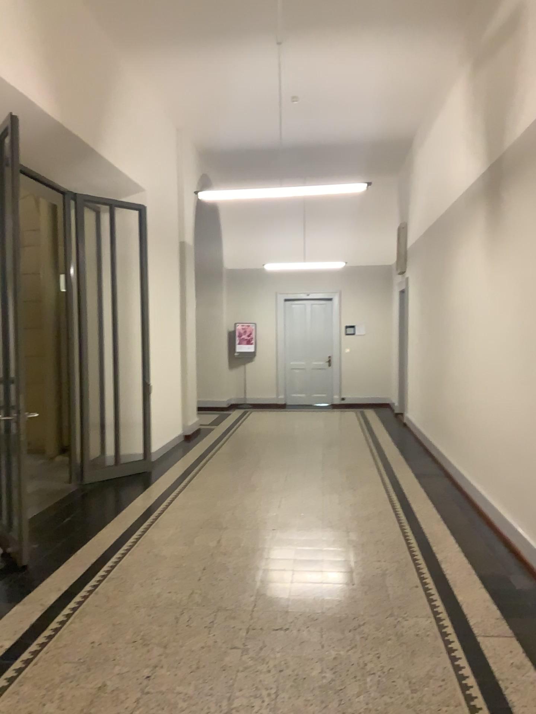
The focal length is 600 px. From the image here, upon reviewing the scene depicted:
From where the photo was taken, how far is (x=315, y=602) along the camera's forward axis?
3486 mm

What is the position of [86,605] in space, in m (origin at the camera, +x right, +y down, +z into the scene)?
(-1.06, 1.50, 3.49)

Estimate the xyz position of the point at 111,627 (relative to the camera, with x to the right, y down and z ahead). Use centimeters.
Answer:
(-84, 151, 324)

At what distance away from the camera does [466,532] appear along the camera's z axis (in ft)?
15.1

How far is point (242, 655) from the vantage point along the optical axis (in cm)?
295

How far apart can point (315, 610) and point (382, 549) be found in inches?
42.1

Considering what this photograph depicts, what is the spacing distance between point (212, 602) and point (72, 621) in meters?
0.78

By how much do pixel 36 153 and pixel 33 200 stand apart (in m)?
0.42

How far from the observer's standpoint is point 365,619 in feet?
10.8

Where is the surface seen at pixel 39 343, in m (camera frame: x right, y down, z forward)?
(-1.68, -0.05, 4.39)

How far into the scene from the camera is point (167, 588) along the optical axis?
3.70m

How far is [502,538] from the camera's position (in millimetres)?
4484

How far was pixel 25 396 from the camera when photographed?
428 centimetres

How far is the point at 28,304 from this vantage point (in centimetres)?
419

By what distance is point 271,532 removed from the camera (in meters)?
4.65
